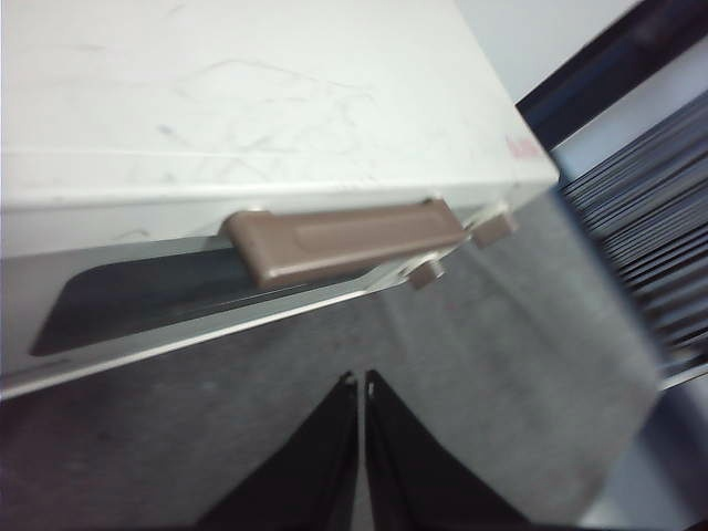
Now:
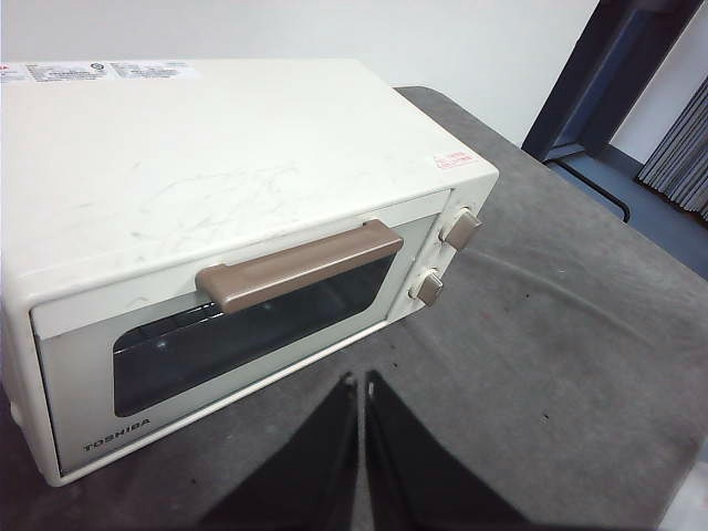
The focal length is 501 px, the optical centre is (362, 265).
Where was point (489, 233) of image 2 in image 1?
hidden
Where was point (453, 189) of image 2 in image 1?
[517, 185]
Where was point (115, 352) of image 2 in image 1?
[66, 288]
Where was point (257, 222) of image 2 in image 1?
[327, 165]
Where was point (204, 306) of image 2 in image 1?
[209, 253]
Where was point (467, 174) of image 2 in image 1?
[534, 171]
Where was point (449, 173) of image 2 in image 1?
[520, 164]
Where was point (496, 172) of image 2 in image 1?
[557, 176]
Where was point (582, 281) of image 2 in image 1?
[536, 293]
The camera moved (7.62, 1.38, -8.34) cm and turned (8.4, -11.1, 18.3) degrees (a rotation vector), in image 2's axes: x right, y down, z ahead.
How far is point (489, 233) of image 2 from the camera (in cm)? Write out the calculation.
In image 1: hidden, so can't triangulate
Depth by eye ≈ 75.8 cm
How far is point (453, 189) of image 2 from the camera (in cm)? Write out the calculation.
In image 1: (517, 185)
Lens distortion: small
Without the rotation = (517, 185) rotated by (-8.4, 11.1, -18.3) degrees = (601, 192)
Shift in x = 601 - 453 = 148 px
Pixels from centre = 601 - 362 = 239 px
Depth = (focal length · move right - pixels from centre · move ahead) / shift = (501 · 7.62 - 239 · (-8.34)) / 148 = (3817.62 - (-1993.26)) / 148 = 5810.88 / 148 = 39.3 cm
